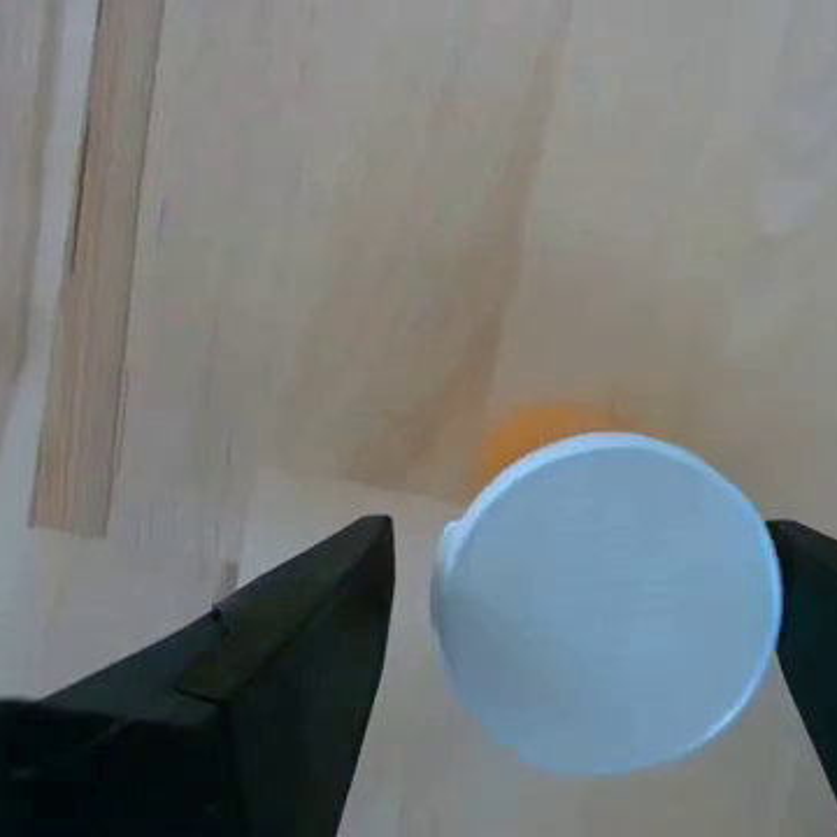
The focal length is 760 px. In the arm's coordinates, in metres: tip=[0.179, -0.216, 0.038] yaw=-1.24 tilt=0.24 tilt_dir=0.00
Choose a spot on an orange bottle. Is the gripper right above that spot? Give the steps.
Orange bottle: at (603, 591)
Where the gripper would land: (593, 555)
Error right in the picture ≈ 0.000 m
Error up in the picture ≈ -0.002 m
Picture right, in the arm's axes = (cos(yaw), sin(yaw)) = (cos(-1.24), sin(-1.24)) = (0.325, -0.946)
Picture up, in the arm's axes = (-sin(yaw), cos(yaw)) = (0.946, 0.325)
Move = error right × picture right + error up × picture up = 0.000 × (0.325, -0.946) + (-0.002) × (0.946, 0.325) = (-0.002, -0.001) m
New position = tip + move = (0.179, -0.216) + (-0.002, -0.001) = (0.177, -0.217) m
Distance to move = √((-0.002)² + (-0.001)²) = 0.002 m
Lined up (within 0.02 m)? 0.002 < 0.02, so yes
